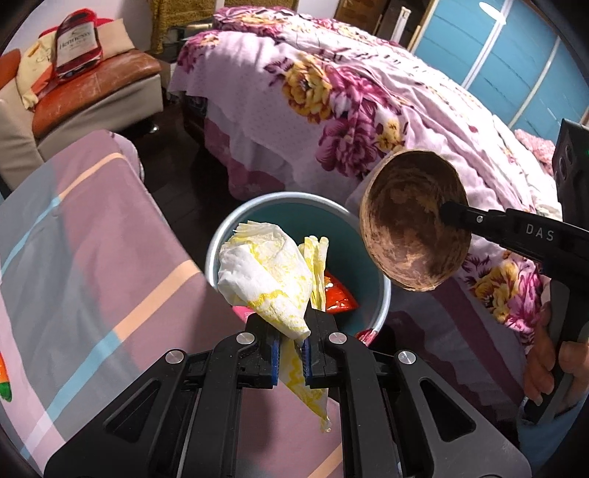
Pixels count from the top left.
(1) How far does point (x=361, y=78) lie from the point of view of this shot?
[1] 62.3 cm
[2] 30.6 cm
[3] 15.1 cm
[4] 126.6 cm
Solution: 2
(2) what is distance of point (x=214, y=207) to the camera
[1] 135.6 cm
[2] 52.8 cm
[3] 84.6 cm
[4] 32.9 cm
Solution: 3
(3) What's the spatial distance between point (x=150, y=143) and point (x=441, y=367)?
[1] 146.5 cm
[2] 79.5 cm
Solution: 1
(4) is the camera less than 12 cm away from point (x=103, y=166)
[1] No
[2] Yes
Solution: 1
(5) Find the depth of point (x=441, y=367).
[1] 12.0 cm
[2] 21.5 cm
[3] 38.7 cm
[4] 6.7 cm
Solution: 3
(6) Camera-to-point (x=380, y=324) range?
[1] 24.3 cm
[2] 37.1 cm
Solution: 1
